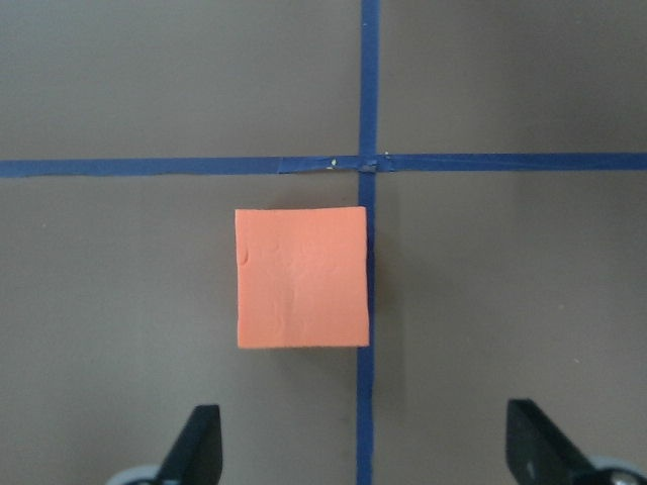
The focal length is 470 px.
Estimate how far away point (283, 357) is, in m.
0.265
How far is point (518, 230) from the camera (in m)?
0.267
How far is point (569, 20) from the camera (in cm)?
26.5
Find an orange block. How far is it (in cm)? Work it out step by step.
Position in the image: (299, 258)
Endpoints: (300, 209), (303, 345)
Apparent span = sqrt((303 - 300)^2 + (345 - 209)^2) = 136 px
Real span: about 6.3 cm
Distance = focal length * real span / apparent span = 470 * 6.3 / 136 = 21.8 cm
